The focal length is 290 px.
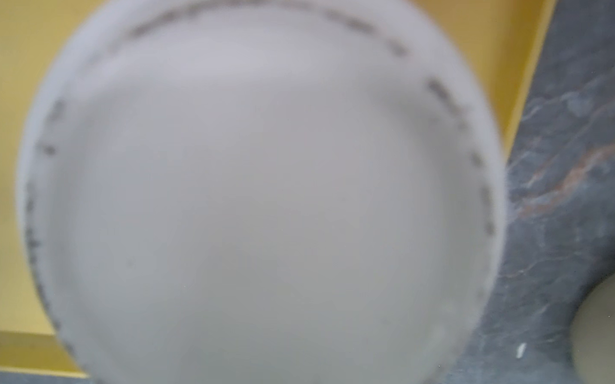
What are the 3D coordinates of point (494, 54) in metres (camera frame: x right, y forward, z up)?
(0.068, 0.121, 0.047)

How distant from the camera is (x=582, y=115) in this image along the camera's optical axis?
0.134 metres

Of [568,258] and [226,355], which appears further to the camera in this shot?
[568,258]

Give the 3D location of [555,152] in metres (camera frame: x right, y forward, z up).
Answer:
(0.101, 0.136, 0.015)

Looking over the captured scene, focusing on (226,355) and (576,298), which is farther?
(576,298)

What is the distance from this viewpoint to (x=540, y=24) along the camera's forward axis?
0.109 meters

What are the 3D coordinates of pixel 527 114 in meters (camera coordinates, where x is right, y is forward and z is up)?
(0.086, 0.131, 0.029)

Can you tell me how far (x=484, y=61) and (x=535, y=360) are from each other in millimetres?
146

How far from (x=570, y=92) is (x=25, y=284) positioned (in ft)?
0.822

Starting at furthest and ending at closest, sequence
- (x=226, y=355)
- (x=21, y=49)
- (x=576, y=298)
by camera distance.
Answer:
(x=576, y=298) → (x=21, y=49) → (x=226, y=355)

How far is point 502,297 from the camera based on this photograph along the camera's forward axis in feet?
0.501

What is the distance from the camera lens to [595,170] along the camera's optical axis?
0.140m

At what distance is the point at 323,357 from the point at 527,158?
0.425 feet

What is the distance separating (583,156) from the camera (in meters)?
0.138

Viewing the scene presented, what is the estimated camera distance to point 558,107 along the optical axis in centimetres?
13.2

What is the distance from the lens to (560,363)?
0.548 feet

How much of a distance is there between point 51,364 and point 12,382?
0.049 metres

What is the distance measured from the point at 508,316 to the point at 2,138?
24.4 cm

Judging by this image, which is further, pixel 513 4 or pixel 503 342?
pixel 503 342

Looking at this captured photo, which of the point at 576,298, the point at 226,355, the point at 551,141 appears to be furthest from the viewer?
the point at 576,298

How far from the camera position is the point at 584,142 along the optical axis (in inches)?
5.38

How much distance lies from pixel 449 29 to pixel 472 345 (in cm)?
14.1

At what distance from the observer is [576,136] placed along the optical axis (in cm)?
13.6
